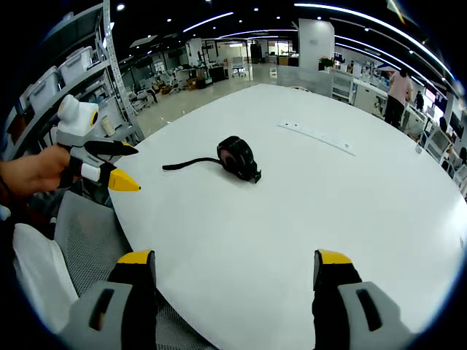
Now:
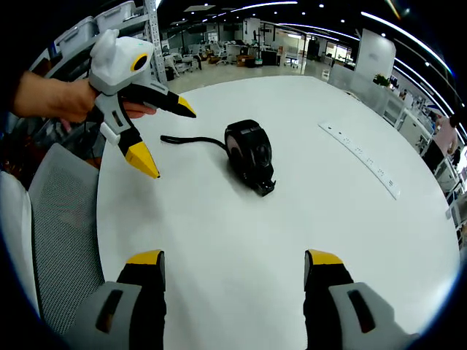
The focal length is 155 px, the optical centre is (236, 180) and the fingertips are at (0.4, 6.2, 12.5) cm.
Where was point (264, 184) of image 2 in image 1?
[254, 174]
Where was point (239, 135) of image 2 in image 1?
[229, 148]
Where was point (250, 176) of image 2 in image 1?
[244, 172]
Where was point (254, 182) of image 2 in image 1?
[248, 175]
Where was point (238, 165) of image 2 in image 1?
[233, 168]
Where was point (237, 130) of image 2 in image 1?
[227, 145]
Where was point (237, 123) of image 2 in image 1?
[224, 140]
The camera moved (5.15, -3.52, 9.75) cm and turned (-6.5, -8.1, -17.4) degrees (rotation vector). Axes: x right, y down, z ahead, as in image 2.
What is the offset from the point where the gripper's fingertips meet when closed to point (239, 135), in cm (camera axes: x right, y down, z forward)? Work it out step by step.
Same point in image 1: (229, 148)
Lens distortion: small
Without the rotation = (229, 148) rotated by (6.5, 8.1, 17.4) degrees = (264, 132)
Shift in x = 264 - 239 = 25 px
Pixels from centre = 264 - 236 = 28 px
Depth = (focal length × move right - pixels from centre × move ahead) / shift = (155 × 5.15 - 28 × 9.75) / 25 = (798.25 - 273) / 25 = 525.25 / 25 = 21.0 cm
Right of the camera = (x - centre x) × depth / focal length = (239 - 236) × 21.0 / 155 = 0.4 cm
Down from the camera = (y - centre y) × depth / focal length = (135 - 180) × 21.0 / 155 = -6.1 cm
From the fingertips = (right, down, depth) - fingertips = (0.4, -6.1, 21.0) - (0.4, 6.2, 12.5) = (0.0, -12.3, 8.5) cm
Between the fingers? no
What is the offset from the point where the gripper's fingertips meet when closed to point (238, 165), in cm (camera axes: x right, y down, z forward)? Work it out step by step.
Same point in image 1: (233, 168)
Lens distortion: small
Without the rotation = (233, 168) rotated by (6.5, 8.1, 17.4) degrees = (261, 153)
Shift in x = 261 - 238 = 23 px
Pixels from centre = 261 - 236 = 25 px
Depth = (focal length × move right - pixels from centre × move ahead) / shift = (155 × 5.15 - 25 × 9.75) / 23 = (798.25 - 243.75) / 23 = 554.5 / 23 = 24.1 cm
Right of the camera ≈ 0.4 cm
Down from the camera ≈ -2.2 cm
From the fingertips = (right, down, depth) - fingertips = (0.4, -2.2, 24.1) - (0.4, 6.2, 12.5) = (0.0, -8.4, 11.6) cm
Between the fingers? no
